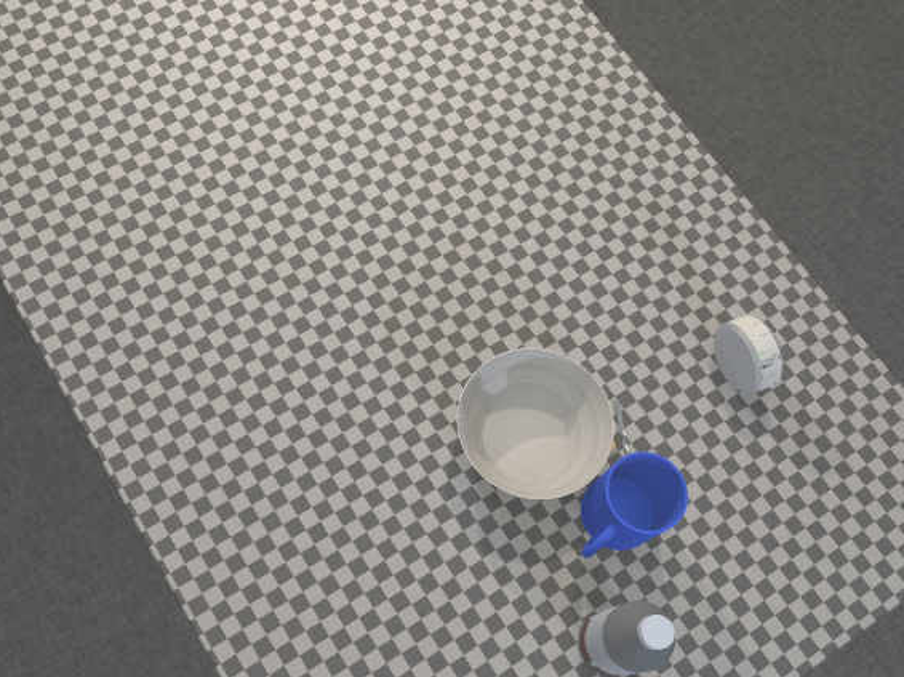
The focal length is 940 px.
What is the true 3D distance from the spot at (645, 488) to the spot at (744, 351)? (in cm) 18.6
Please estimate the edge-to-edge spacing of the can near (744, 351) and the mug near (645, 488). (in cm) 15.7
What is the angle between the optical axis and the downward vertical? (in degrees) 23
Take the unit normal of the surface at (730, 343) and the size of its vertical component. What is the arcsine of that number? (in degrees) 0
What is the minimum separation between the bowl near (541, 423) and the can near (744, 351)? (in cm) 16.4
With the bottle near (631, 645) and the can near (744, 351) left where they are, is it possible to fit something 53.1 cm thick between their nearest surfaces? Nope.
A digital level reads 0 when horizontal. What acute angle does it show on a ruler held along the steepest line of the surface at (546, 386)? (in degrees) 57
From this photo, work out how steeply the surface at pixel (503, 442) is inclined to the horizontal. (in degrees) 0
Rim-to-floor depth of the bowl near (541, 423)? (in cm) 6.3
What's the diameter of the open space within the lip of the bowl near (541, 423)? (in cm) 16.7
